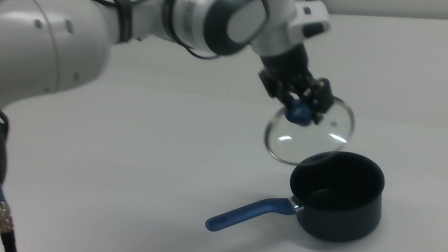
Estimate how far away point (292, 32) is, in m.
0.808
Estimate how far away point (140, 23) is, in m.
0.766
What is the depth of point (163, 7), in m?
0.776
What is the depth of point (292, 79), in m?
0.890
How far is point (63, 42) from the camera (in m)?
0.567
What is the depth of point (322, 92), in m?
0.867
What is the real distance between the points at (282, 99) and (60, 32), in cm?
47.6
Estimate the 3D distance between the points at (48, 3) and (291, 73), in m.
0.409
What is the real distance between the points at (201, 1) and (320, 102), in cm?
27.6
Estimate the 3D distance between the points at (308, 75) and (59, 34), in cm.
44.0
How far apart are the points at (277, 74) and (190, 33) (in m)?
0.183
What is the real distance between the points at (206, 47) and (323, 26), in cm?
19.3
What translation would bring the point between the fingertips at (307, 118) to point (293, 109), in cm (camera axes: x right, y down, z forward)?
-2.3, -1.6, 1.2
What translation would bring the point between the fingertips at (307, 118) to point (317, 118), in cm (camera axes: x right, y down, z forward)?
1.4, 0.2, -3.6
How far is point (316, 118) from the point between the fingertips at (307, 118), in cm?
4.0
